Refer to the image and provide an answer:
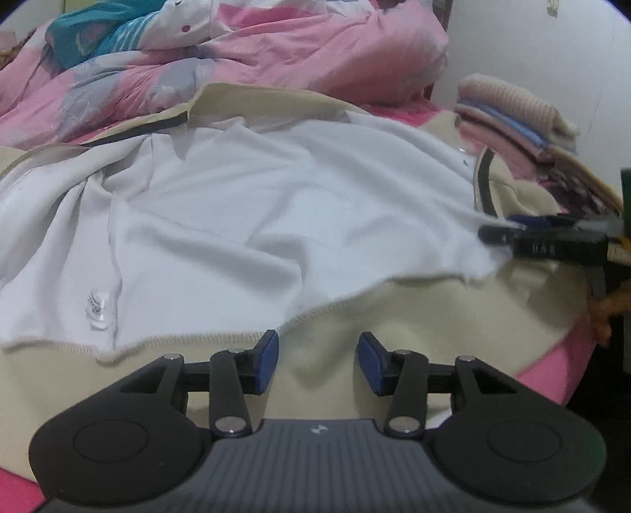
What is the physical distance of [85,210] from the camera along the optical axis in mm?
211

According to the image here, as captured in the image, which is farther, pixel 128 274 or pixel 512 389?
pixel 128 274

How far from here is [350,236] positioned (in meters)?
0.242

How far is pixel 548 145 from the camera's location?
0.441m

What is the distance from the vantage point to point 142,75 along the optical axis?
0.468 m

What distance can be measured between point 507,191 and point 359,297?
254mm

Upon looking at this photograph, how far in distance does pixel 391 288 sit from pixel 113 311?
0.599 ft

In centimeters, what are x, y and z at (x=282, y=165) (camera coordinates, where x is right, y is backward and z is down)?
(-4.3, -34.3, -12.9)

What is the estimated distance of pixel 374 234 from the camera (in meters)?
0.240

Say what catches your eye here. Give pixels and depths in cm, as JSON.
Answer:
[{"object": "small label", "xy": [97, 312], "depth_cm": 15.5}, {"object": "beige jacket", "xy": [394, 328], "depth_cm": 17.0}]

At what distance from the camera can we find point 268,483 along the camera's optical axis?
0.043 metres

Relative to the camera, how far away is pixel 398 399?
7.1 cm

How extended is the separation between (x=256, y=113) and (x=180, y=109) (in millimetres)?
126

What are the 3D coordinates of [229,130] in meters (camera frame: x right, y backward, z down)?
(-0.130, -0.386, -0.206)

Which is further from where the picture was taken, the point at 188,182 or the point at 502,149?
the point at 502,149

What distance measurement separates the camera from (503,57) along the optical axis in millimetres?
1135

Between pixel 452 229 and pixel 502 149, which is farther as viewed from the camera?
pixel 502 149

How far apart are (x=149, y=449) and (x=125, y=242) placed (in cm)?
20.6
